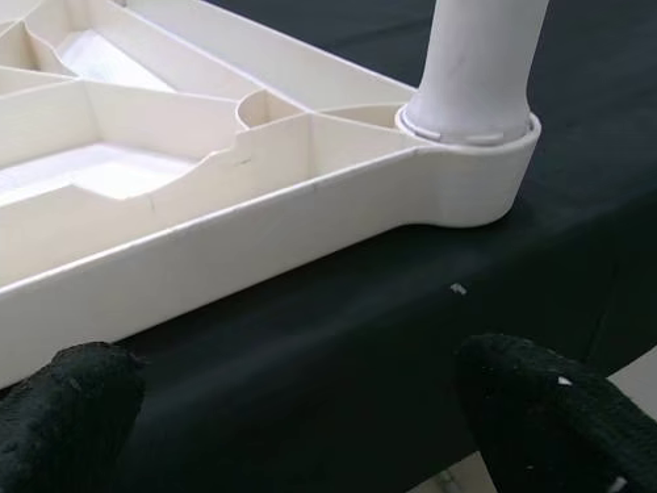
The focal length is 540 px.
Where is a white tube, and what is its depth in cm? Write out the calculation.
Position in the image: (468, 103)
Edge pixels: (426, 61), (527, 75)
Size in the image = √((527 − 426)² + (75 − 61)²) = 102 px
True size ≈ 3.7 cm
Distance from the camera = focal length × true size ÷ size in the image = 540 × 3.7 ÷ 102 = 19.6 cm
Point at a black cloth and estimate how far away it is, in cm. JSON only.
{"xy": [301, 405], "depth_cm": 18.8}
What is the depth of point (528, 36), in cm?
18.3
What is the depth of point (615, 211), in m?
0.223
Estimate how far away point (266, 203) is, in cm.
17.9
